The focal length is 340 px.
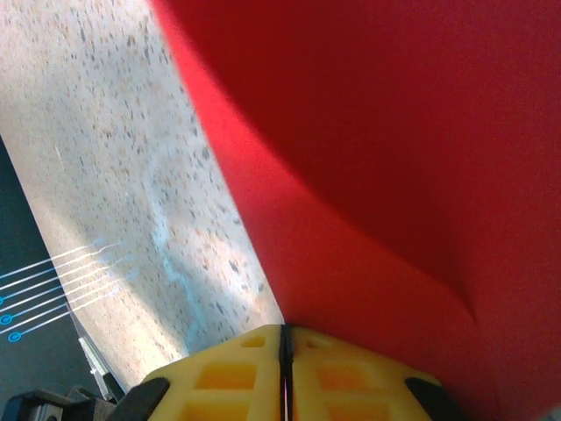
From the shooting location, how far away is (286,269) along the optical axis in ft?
0.273

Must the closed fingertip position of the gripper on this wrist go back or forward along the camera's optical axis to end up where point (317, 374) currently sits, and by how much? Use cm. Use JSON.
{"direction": "back", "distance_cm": 2.7}

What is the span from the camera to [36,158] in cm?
32.0

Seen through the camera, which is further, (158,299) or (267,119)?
(158,299)

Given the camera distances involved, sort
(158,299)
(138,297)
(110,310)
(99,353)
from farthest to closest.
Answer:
(99,353) > (110,310) > (138,297) > (158,299)

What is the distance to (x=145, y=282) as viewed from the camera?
0.186 m

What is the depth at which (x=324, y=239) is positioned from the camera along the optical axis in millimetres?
70

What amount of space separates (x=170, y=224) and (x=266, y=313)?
55mm

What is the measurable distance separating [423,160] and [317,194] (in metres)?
0.022

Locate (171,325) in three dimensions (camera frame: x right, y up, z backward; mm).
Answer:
(-58, -58, -179)

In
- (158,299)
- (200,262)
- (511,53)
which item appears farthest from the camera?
(158,299)

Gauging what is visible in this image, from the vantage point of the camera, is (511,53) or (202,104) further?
(202,104)

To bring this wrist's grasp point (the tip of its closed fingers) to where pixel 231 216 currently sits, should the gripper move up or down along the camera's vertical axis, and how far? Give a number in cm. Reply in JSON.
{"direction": "up", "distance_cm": 3.4}

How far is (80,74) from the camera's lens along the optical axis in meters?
0.151

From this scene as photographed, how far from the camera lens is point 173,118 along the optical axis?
102 millimetres

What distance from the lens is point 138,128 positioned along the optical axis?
0.124 m

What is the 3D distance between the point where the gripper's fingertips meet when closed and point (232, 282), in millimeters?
28

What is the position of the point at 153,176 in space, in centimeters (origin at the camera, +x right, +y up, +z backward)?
(-4.8, 1.4, -12.9)

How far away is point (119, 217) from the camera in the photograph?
0.590ft

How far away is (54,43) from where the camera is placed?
0.530 feet

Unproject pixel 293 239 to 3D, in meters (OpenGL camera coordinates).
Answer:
(0.003, -0.006, -0.077)

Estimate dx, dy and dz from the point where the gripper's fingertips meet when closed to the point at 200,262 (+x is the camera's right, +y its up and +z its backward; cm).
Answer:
(-3.1, 1.7, -3.1)

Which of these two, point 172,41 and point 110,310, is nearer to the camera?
point 172,41

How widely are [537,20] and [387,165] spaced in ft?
0.083

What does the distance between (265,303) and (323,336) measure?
0.025 meters

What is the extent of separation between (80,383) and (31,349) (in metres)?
0.127

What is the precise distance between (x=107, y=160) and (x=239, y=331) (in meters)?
0.105
